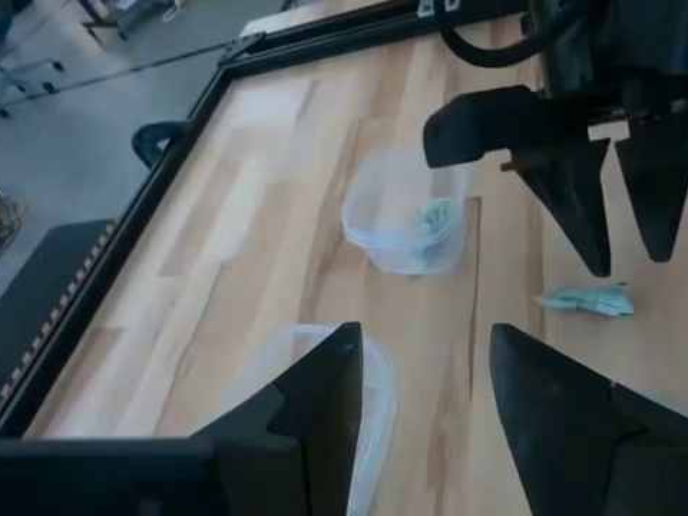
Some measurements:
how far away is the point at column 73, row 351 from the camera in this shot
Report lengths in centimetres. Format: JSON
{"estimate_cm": 43.2}

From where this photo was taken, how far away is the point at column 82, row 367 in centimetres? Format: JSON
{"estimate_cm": 41.5}

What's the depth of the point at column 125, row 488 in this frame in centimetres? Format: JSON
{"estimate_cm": 3.7}

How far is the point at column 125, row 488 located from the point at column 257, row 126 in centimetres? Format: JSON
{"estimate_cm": 55.6}

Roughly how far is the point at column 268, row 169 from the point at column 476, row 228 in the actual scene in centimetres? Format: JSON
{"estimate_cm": 24.4}

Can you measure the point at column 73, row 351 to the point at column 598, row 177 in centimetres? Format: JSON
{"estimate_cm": 44.0}

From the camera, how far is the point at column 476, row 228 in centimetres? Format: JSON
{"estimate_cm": 34.2}

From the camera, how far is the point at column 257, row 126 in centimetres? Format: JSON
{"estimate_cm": 55.9}

